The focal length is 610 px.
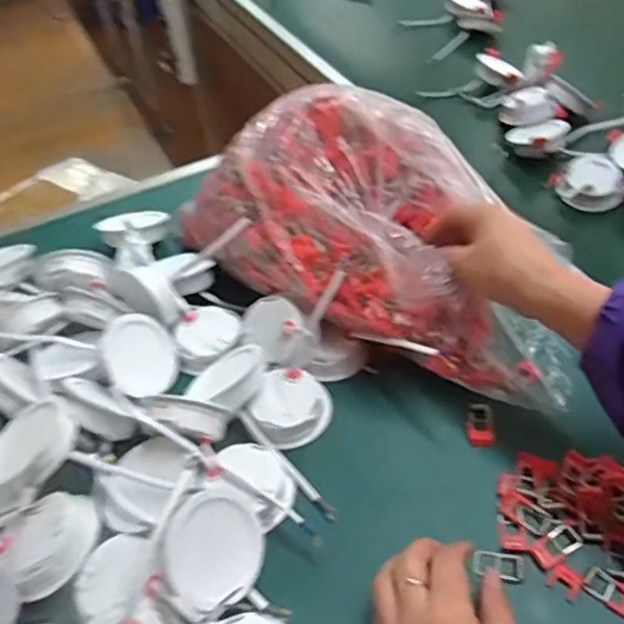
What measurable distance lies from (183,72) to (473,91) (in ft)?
3.459

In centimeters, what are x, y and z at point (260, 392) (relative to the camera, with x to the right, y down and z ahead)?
(-4.2, 6.7, 51.7)

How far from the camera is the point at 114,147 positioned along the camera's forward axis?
2.600m

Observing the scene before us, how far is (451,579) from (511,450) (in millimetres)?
140

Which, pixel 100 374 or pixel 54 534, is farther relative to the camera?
pixel 100 374

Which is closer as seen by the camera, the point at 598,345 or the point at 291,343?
the point at 598,345

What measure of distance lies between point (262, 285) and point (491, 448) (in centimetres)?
24.4

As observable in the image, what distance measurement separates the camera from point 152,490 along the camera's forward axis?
0.448 m

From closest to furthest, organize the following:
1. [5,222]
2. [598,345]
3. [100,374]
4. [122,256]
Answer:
[598,345]
[100,374]
[122,256]
[5,222]

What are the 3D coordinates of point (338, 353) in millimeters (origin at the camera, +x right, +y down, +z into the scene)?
(24, 36, 540)

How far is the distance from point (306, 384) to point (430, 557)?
0.180 m

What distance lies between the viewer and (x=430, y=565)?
38.7cm

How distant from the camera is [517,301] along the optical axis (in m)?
0.433

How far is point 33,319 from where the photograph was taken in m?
0.576

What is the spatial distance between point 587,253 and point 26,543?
60.6cm

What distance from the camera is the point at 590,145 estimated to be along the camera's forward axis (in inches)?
29.69

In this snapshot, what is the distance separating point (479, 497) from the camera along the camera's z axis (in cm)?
46.1

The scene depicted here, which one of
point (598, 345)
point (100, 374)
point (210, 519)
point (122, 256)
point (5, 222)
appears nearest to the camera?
point (598, 345)

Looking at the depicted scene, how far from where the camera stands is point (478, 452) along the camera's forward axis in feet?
1.574

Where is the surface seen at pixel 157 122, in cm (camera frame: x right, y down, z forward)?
(-60.5, -75.3, 242.7)

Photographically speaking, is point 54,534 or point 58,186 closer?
point 54,534

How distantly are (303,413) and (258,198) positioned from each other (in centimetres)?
19.3

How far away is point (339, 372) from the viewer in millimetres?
541
